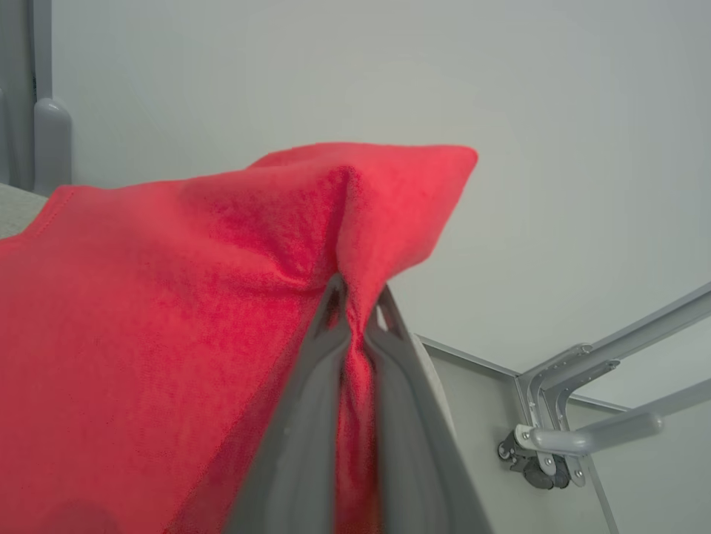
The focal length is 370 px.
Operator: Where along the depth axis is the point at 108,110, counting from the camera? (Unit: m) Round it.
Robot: 0.43 m.
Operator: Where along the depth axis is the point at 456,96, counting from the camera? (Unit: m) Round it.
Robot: 0.41 m.
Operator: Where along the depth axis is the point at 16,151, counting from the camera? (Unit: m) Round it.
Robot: 0.44 m.
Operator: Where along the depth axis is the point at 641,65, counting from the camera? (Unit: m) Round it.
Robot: 0.36 m.
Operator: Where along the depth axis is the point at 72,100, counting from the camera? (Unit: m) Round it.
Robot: 0.41 m.
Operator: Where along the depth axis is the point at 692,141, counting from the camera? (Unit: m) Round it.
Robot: 0.41 m.
